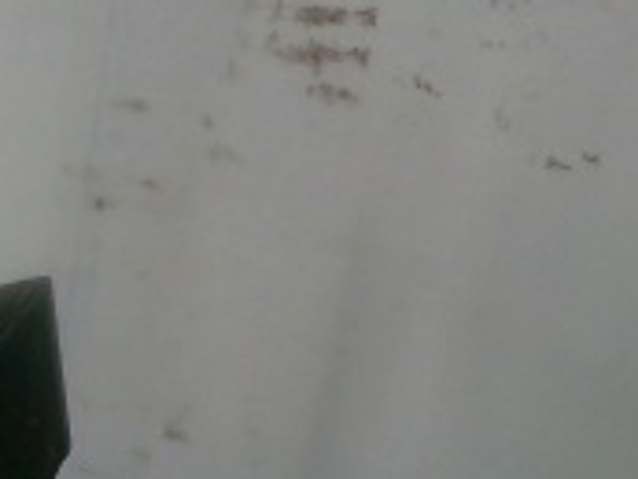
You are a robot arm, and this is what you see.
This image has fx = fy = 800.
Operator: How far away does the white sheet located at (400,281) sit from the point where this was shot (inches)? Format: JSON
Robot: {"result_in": 9.5}
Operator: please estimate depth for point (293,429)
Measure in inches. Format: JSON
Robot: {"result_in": 9.9}
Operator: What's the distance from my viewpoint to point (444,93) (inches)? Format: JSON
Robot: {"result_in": 9.2}
